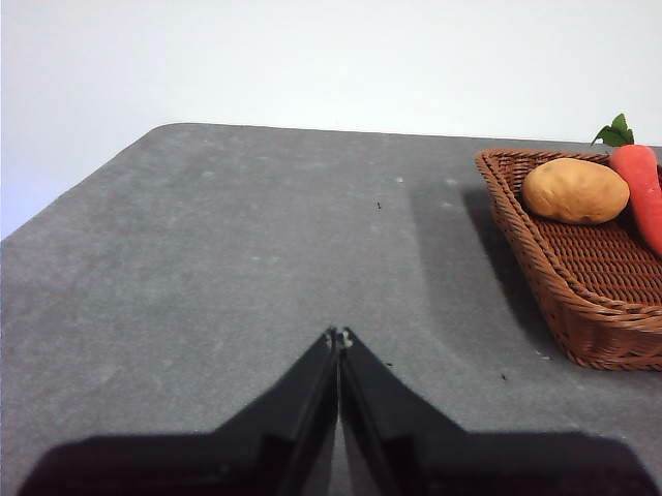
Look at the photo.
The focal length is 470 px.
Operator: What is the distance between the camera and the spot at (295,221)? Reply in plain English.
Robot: It's 18.7 inches away.
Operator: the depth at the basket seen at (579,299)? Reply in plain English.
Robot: 10.6 inches, roughly.
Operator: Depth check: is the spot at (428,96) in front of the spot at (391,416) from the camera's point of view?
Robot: no
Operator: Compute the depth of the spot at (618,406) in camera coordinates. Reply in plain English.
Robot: 11.2 inches from the camera.
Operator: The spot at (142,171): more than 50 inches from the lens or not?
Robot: no
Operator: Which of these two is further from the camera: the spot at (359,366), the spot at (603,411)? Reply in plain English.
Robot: I think the spot at (603,411).
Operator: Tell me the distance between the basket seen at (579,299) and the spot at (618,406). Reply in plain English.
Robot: approx 3.0 inches
